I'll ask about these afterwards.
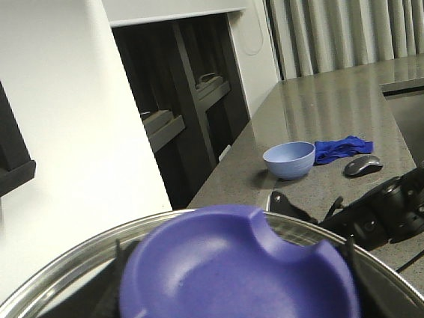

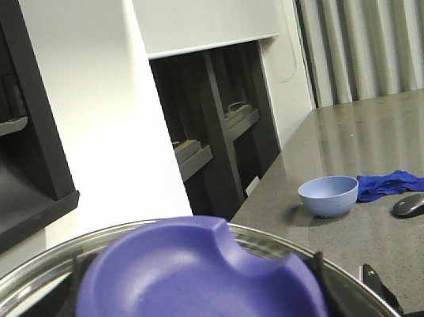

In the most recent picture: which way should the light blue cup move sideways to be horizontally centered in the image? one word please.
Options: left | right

left

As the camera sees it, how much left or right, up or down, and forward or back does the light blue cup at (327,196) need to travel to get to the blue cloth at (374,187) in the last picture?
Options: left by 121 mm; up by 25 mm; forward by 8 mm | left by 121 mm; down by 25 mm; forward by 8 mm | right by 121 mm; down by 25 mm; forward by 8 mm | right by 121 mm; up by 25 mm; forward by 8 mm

right by 121 mm; up by 25 mm; forward by 8 mm

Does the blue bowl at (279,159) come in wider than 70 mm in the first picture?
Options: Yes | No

Yes

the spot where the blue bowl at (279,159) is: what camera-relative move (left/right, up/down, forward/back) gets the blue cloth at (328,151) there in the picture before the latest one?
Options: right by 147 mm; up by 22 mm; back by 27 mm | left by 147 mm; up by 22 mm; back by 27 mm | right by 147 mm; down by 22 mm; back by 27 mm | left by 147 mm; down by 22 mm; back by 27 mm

left by 147 mm; down by 22 mm; back by 27 mm

